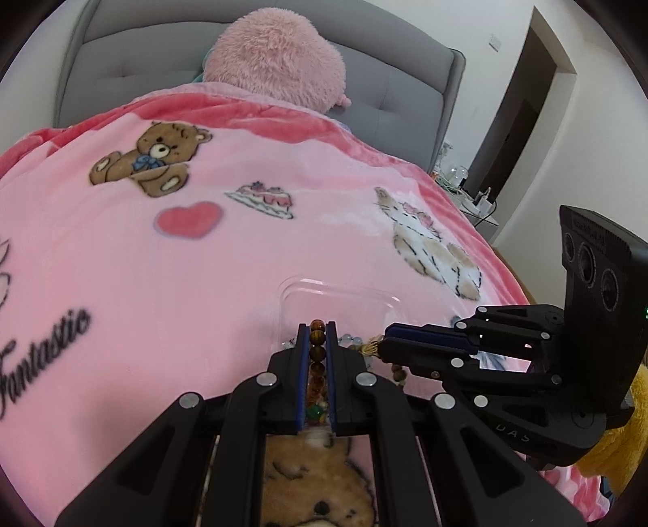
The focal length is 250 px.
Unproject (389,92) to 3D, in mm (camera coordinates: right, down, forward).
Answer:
(240, -632, 681)

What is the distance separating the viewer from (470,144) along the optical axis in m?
1.083

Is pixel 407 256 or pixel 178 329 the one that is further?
pixel 407 256

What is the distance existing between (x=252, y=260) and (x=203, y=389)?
0.134 metres

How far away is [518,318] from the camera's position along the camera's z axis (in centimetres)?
12.6

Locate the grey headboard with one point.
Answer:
(122,61)

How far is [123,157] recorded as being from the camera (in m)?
0.280

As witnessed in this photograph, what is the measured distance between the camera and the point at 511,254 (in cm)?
175.3

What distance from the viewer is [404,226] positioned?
0.408m

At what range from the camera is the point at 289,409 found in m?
0.070

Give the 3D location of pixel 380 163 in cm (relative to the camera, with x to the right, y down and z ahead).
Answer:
(15.8, -28.8, 60.4)

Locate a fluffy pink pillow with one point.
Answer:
(274, 52)

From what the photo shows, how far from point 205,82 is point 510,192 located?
2.344 m

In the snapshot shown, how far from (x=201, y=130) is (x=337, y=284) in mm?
378

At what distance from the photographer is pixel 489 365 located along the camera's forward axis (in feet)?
0.821

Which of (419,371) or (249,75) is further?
(249,75)

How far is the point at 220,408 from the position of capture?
0.226 ft

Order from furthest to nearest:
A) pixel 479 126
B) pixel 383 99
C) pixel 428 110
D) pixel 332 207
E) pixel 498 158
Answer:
1. pixel 498 158
2. pixel 479 126
3. pixel 428 110
4. pixel 383 99
5. pixel 332 207

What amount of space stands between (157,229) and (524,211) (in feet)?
7.969
